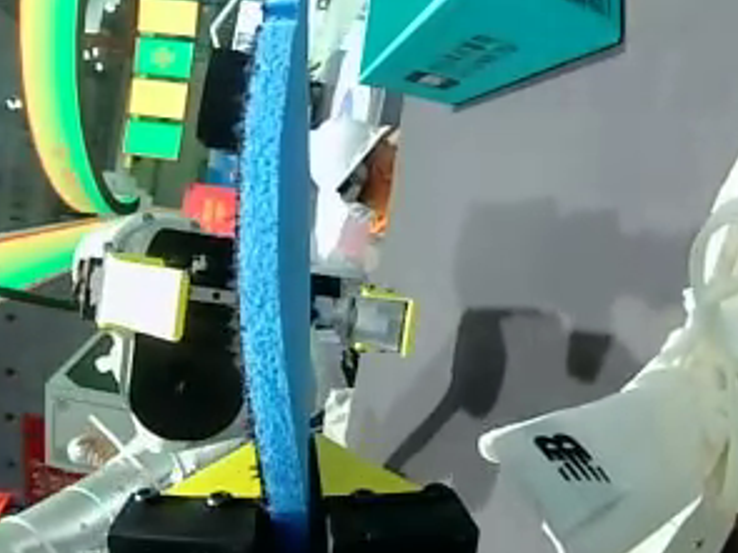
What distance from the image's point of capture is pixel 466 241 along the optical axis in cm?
61.8

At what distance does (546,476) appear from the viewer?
13.5cm

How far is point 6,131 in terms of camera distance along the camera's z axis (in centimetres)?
605.1

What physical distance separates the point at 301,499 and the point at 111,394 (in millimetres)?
5139

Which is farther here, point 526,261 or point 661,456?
point 526,261

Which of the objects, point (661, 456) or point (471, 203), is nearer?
point (661, 456)

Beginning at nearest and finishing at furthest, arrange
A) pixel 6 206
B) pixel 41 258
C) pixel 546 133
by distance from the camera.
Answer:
1. pixel 546 133
2. pixel 6 206
3. pixel 41 258

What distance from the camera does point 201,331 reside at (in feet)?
0.84

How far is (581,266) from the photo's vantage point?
394 millimetres

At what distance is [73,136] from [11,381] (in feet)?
11.88

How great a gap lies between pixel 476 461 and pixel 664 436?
1.269 feet

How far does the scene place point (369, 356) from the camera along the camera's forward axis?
96.0 centimetres

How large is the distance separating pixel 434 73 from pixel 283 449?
53.6cm

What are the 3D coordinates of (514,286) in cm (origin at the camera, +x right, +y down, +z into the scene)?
(13.9, 1.0, 49.5)

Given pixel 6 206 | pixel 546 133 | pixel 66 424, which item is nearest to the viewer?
pixel 546 133

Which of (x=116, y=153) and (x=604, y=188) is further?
(x=116, y=153)

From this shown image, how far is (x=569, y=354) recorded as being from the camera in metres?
0.40

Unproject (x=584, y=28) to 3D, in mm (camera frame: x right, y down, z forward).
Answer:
(171, -184, 352)

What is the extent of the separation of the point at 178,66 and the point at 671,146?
765.9 centimetres

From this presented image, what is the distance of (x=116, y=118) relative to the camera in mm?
6843

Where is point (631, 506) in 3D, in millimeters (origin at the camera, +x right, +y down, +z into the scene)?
(78, 66, 130)

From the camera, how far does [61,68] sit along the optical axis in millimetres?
5975

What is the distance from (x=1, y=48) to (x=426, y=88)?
7572mm
